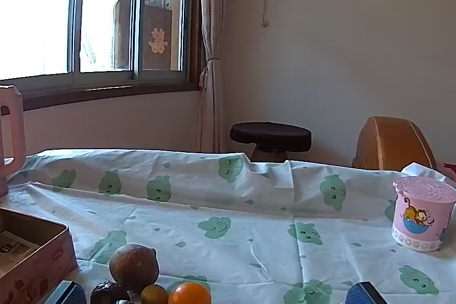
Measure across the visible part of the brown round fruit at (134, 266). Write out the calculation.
Actual span: about 4.8 cm
Edge pixels: (110, 258), (158, 275)
Apparent span = sqrt((158 - 110)^2 + (275 - 258)^2) = 51 px
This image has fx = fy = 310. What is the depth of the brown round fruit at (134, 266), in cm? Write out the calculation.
Distance from the camera = focal length * actual span / apparent span = 310 * 4.8 / 51 = 29.2 cm
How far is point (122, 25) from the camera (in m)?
1.728
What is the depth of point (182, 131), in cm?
234.6
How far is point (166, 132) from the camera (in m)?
2.193
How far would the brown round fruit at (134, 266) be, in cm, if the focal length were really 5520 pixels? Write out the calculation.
Distance from the camera = focal length * actual span / apparent span = 5520 * 4.8 / 51 = 519.5 cm
